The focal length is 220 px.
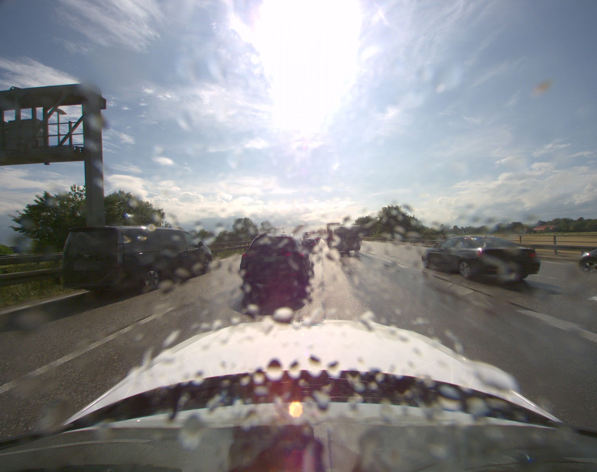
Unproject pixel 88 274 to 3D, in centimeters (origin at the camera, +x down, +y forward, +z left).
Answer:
(95, 545, 522)

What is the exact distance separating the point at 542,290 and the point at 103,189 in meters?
15.7

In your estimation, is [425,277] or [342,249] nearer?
[425,277]

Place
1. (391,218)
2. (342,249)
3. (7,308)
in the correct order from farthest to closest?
1. (391,218)
2. (342,249)
3. (7,308)

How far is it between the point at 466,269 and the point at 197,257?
9.81 meters

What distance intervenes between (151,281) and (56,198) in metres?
35.7

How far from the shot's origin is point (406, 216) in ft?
176

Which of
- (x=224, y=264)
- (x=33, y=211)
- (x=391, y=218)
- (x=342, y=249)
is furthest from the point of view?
(x=391, y=218)

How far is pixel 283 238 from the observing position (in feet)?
18.5

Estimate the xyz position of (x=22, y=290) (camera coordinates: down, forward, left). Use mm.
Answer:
(1575, 6428, 8071)

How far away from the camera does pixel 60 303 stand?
5.55 metres

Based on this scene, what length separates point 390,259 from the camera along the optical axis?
1397 centimetres

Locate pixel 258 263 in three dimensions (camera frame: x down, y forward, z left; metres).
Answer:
(0.71, 5.57, 1.10)

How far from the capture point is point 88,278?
17.8 ft

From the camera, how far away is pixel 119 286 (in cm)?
568

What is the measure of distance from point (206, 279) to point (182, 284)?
984mm

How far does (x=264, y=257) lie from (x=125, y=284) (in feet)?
12.1

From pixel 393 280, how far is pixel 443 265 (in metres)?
3.01

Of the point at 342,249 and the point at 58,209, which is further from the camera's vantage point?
the point at 58,209

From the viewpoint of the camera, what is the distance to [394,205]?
189 ft

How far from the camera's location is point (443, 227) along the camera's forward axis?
46953 millimetres

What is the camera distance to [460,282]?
6.90 meters

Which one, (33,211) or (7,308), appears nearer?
(7,308)
